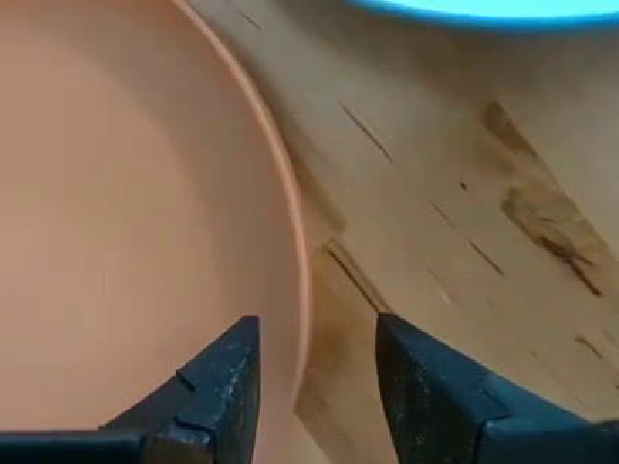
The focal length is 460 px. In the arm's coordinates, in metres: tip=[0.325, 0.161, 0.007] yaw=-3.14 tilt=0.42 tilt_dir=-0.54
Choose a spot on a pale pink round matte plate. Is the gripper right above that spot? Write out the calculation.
Pale pink round matte plate: at (57, 222)
Spot straight below the gripper: (337, 317)
Gap right in the image ≈ -0.092 m
Gap up in the image ≈ 0.023 m
Image right, in the arm's axes = (cos(yaw), sin(yaw)) = (cos(-3.14), sin(-3.14)) = (-1.000, -0.002)
Image up, in the arm's axes = (-sin(yaw), cos(yaw)) = (0.002, -1.000)
Move = gap right × image right + gap up × image up = -0.092 × (-1.000, -0.002) + 0.023 × (0.002, -1.000) = (0.092, -0.023) m
Target = tip + move = (0.325, 0.161) + (0.092, -0.023) = (0.417, 0.138) m
Distance to move = √(0.092² + (-0.023)²) = 0.095 m
Lined up (within 0.02 m)? 0.095 ≥ 0.02, so no
